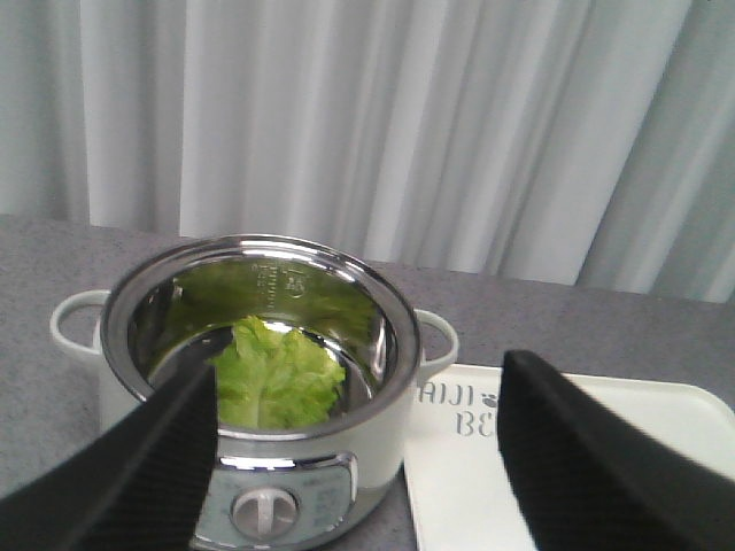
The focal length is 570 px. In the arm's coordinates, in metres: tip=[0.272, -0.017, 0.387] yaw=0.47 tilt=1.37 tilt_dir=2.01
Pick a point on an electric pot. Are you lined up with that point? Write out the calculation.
Electric pot: at (292, 488)
Where the gripper would land if it went straight down: below the image
Gap right in the image ≈ 0.000 m
Gap up in the image ≈ 0.129 m
Image right, in the arm's axes = (cos(yaw), sin(yaw)) = (cos(0.47), sin(0.47)) = (0.892, 0.453)
Image up, in the arm's axes = (-sin(yaw), cos(yaw)) = (-0.453, 0.892)
Move = gap right × image right + gap up × image up = 0.000 × (0.892, 0.453) + 0.129 × (-0.453, 0.892) = (-0.058, 0.115) m
New position = tip + move = (0.272, -0.017) + (-0.058, 0.115) = (0.214, 0.098) m
Distance to move = √((-0.058)² + 0.115²) = 0.129 m
Lined up (within 0.02 m)? 0.129 ≥ 0.02, so no
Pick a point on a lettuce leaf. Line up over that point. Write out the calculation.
Lettuce leaf: at (279, 381)
Where the gripper would land if it went straight down: below the image
Gap right in the image ≈ -0.015 m
Gap up in the image ≈ 0.242 m
Image right, in the arm's axes = (cos(yaw), sin(yaw)) = (cos(0.47), sin(0.47)) = (0.892, 0.453)
Image up, in the arm's axes = (-sin(yaw), cos(yaw)) = (-0.453, 0.892)
Move = gap right × image right + gap up × image up = -0.015 × (0.892, 0.453) + 0.242 × (-0.453, 0.892) = (-0.123, 0.209) m
New position = tip + move = (0.272, -0.017) + (-0.123, 0.209) = (0.149, 0.192) m
Distance to move = √((-0.123)² + 0.209²) = 0.243 m
Lined up before the move (within 0.02 m)? 0.243 ≥ 0.02, so no
